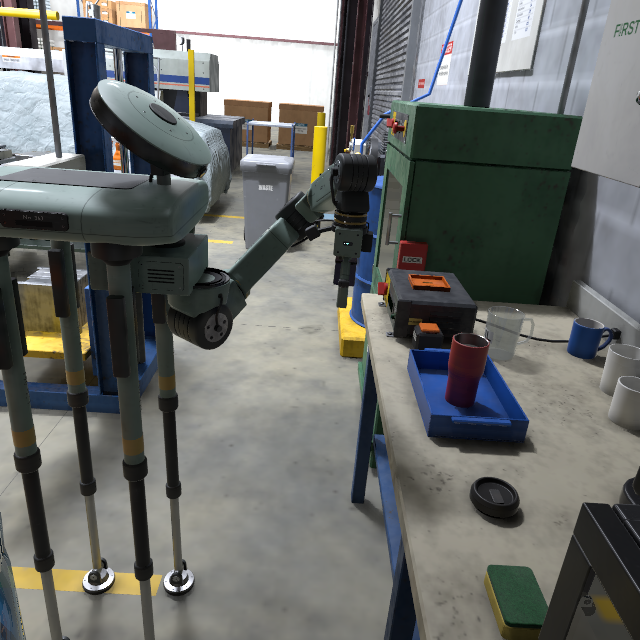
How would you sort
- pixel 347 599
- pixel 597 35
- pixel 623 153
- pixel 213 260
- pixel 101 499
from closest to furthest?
pixel 623 153
pixel 347 599
pixel 597 35
pixel 101 499
pixel 213 260

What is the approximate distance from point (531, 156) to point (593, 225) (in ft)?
1.020

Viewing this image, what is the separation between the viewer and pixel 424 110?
179.8 cm

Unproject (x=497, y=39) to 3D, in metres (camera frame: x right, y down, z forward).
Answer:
(0.651, -1.029, 1.998)

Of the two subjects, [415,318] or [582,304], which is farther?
[582,304]

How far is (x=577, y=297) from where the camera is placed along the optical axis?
1.834 m

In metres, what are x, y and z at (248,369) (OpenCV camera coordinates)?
(-0.409, 0.283, 3.115)

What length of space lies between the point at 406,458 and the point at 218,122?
9004 mm

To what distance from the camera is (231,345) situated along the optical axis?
133.26 inches

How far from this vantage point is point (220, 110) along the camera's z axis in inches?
948.95

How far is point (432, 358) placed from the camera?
1.377m

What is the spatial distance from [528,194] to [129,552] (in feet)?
6.072

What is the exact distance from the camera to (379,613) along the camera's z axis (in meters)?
1.712

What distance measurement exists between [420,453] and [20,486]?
1764mm

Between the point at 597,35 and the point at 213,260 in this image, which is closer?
the point at 597,35

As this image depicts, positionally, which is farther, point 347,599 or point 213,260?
point 213,260

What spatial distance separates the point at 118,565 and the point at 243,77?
24.677m

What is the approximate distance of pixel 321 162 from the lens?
5878 mm

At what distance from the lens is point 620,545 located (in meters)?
0.508

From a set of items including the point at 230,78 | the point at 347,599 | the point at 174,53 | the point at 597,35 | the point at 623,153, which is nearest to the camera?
the point at 623,153

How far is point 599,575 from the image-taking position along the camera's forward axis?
1.710 feet

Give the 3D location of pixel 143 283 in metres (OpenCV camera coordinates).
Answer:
(-0.355, -0.073, 1.096)

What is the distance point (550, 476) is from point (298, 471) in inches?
56.59
